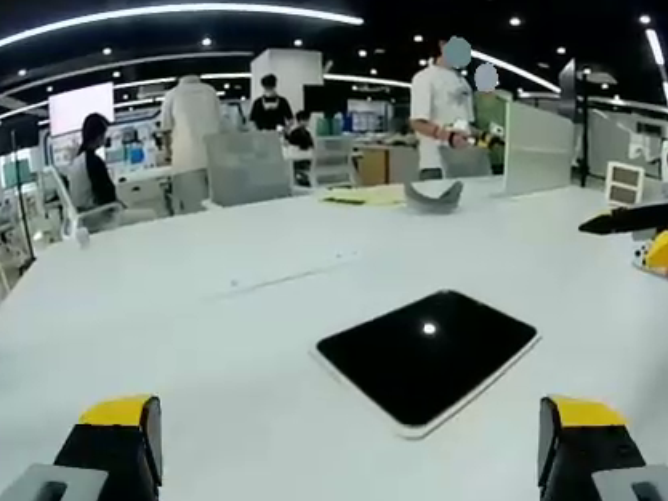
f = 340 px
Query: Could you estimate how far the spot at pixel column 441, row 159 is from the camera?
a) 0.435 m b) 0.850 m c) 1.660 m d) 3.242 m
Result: c) 1.660 m
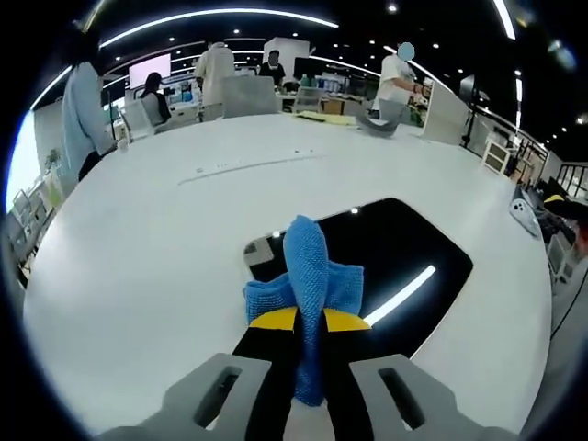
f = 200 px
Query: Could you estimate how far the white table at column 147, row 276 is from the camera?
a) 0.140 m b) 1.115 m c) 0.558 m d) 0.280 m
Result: a) 0.140 m
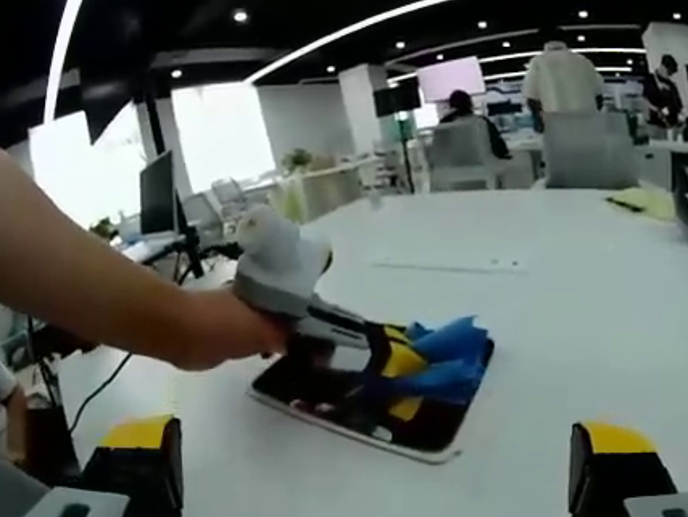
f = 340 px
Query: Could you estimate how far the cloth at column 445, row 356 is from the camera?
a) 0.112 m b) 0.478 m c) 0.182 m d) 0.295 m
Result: d) 0.295 m
